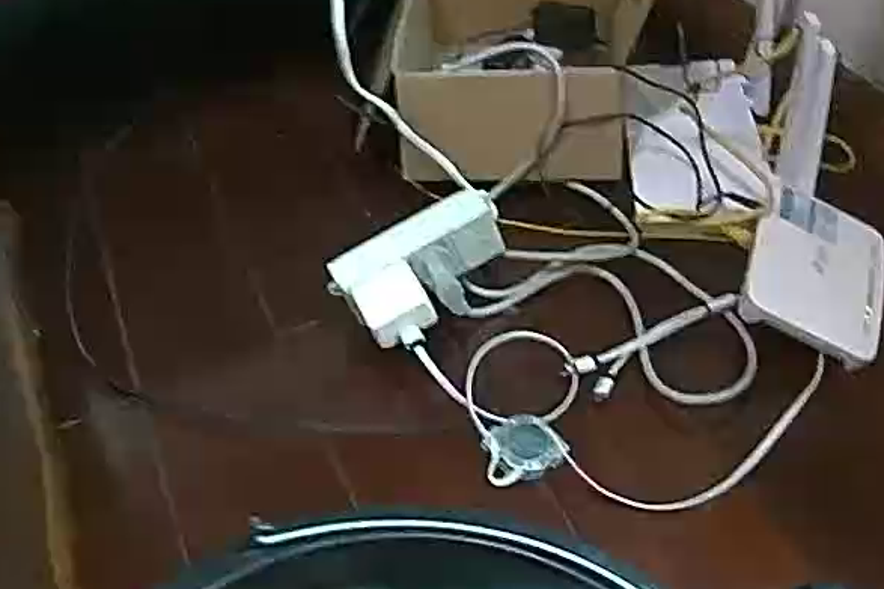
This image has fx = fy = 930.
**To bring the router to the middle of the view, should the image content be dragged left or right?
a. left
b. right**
a

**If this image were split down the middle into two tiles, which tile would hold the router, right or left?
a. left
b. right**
b

